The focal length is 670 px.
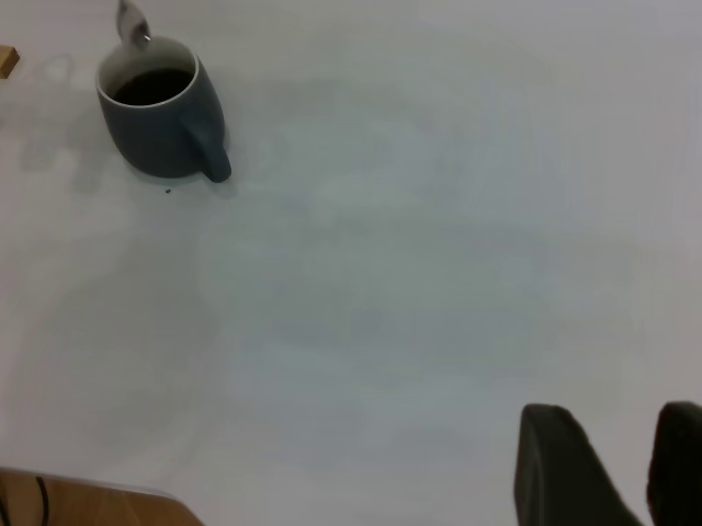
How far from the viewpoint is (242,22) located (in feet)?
2.241

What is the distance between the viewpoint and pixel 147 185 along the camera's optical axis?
0.579 m

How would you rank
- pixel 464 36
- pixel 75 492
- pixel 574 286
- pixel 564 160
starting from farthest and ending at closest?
1. pixel 464 36
2. pixel 564 160
3. pixel 574 286
4. pixel 75 492

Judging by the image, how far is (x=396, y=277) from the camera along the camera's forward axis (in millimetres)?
538

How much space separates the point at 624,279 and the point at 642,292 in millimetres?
16

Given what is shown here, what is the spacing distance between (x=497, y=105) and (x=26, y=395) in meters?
0.470

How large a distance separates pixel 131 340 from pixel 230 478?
0.433 ft

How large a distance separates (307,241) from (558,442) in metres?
0.454

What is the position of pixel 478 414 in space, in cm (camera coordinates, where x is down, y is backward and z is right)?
(10.6, -48.4, 9.7)

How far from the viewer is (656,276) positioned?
1.785ft

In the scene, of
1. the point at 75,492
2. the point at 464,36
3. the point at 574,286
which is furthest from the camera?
the point at 464,36

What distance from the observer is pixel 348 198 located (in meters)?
0.577

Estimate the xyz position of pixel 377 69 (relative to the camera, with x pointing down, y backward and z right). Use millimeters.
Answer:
(-195, -654, 32)

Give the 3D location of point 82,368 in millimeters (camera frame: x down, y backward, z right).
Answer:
(74, -496, -193)

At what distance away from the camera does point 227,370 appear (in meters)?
0.496

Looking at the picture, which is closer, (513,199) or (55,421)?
(55,421)

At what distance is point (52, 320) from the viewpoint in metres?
0.514

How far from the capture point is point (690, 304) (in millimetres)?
533

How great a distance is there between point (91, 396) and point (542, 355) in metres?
0.334

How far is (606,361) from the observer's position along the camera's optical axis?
507 mm

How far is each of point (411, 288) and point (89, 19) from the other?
43.7 cm

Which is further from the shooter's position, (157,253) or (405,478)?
(157,253)
